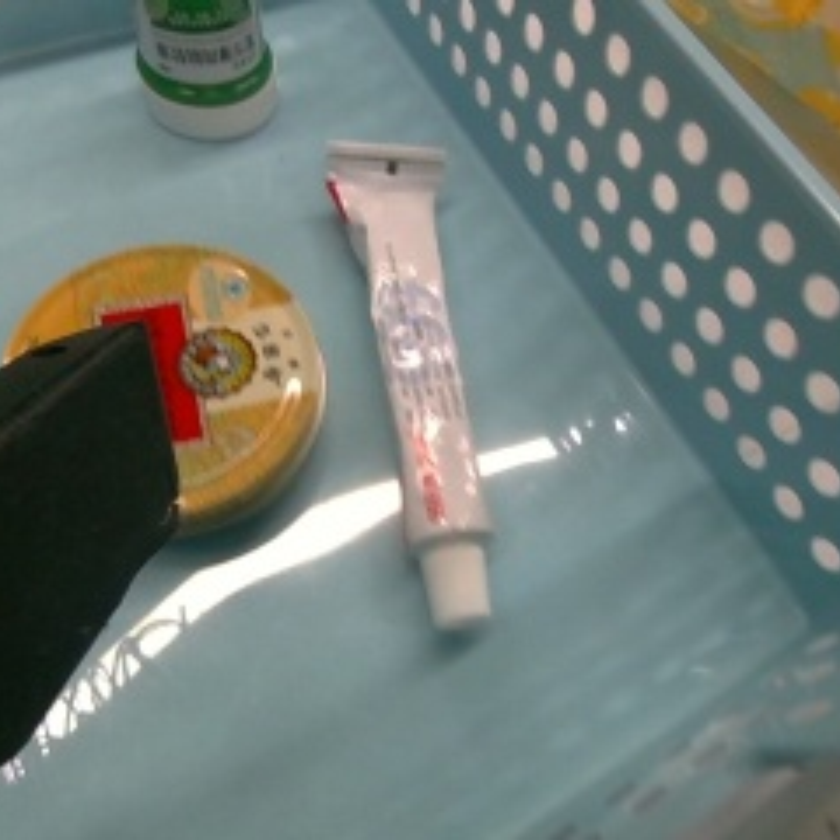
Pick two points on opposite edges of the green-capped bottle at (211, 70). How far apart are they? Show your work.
Physical size ~ 3.8 cm
Edges: (138, 70), (274, 70)
Apparent size = 274 - 138 = 136 px
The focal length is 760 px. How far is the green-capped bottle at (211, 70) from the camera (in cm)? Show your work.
Distance = focal length * physical size / apparent size = 760 * 3.8 / 136 = 21.2 cm
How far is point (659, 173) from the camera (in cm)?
18.0
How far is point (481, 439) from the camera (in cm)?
20.2
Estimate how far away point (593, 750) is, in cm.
17.2
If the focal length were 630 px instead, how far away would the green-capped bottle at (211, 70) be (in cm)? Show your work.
Distance = focal length * physical size / apparent size = 630 * 3.8 / 136 = 17.6 cm
